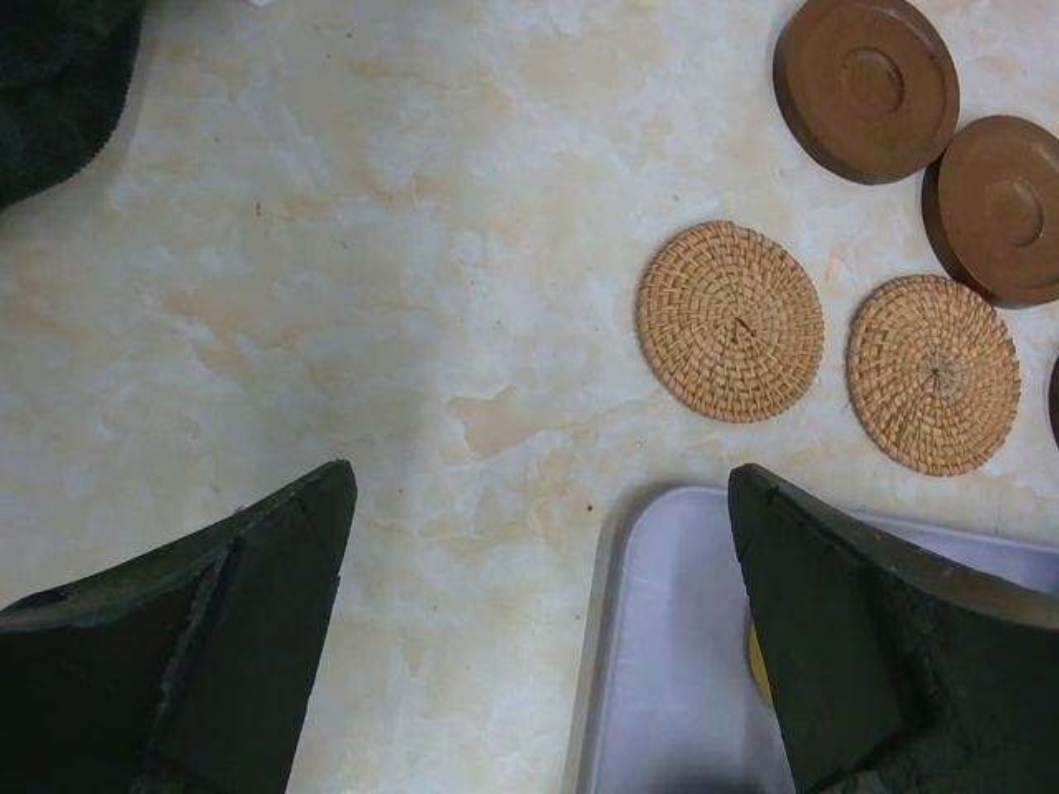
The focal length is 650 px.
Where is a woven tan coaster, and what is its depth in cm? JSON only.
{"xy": [730, 318], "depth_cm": 31.3}
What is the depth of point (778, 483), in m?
0.126
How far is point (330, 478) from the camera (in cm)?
13.5
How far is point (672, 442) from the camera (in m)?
0.302
